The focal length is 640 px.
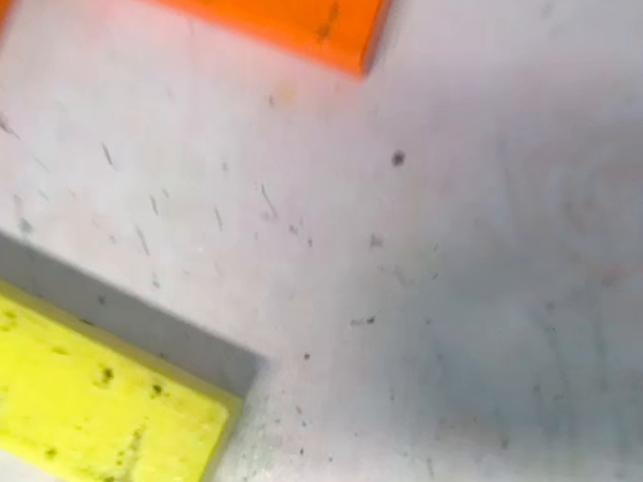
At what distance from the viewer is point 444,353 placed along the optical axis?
6.14 inches

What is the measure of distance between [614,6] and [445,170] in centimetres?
5.8

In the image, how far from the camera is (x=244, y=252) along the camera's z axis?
163mm

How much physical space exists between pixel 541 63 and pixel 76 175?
121mm

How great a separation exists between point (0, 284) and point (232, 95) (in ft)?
0.235

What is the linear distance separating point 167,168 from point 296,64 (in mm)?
41

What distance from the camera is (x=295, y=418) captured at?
15.9cm

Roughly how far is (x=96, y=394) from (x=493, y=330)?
0.309ft

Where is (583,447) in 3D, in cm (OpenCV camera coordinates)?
(6.3, 4.6, 15.1)

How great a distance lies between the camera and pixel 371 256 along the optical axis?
0.160m

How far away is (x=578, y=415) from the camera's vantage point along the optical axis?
152 mm

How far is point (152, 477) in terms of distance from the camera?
0.147 metres

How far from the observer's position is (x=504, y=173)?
0.518ft

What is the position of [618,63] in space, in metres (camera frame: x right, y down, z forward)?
(0.075, -0.042, 0.157)

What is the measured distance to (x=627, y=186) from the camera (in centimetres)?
15.5

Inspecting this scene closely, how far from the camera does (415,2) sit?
16.4cm

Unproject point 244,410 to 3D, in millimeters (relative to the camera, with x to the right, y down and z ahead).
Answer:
(-18, 39, 160)
